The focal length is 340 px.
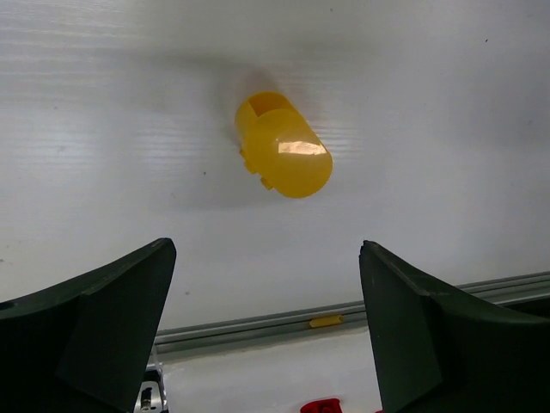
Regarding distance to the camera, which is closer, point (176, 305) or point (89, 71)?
point (89, 71)

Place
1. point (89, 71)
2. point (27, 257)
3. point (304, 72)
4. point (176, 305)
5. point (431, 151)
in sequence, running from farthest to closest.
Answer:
point (176, 305), point (431, 151), point (27, 257), point (304, 72), point (89, 71)

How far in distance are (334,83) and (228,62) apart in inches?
2.62

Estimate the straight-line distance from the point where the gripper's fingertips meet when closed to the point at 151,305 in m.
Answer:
0.050

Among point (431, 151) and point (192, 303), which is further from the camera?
point (192, 303)

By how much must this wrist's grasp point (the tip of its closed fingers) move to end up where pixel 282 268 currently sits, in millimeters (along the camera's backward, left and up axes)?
(-144, -12, -35)

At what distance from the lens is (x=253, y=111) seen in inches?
7.33

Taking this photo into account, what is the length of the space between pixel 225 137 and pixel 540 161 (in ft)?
0.925

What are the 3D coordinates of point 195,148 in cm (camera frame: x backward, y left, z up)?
(-20.9, 4.9, 3.8)

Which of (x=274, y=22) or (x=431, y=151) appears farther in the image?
(x=431, y=151)

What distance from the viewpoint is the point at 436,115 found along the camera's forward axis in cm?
24.0

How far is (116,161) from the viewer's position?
7.89 inches

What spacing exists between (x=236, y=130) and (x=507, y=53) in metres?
0.190

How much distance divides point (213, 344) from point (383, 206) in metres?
0.210

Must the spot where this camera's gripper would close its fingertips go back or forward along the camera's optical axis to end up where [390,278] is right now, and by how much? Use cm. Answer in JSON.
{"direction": "back", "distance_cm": 4.7}

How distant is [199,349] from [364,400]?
0.312 meters

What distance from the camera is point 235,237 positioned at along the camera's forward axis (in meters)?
0.258

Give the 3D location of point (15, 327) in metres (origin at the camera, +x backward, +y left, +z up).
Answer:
(-0.063, 0.049, -0.022)

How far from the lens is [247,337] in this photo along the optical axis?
1.118 ft

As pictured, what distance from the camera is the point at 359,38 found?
7.67 inches

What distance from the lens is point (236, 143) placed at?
0.702 ft

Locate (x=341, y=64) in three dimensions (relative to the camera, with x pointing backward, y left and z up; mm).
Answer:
(-201, -40, 87)

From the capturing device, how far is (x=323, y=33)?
0.618ft

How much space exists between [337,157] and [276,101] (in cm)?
6.5

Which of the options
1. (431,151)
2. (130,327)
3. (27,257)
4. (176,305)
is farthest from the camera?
(176,305)

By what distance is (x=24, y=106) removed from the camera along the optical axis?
171 mm

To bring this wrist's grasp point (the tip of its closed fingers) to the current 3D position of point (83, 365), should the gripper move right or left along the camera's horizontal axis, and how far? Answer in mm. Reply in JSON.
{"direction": "left", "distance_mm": 42}
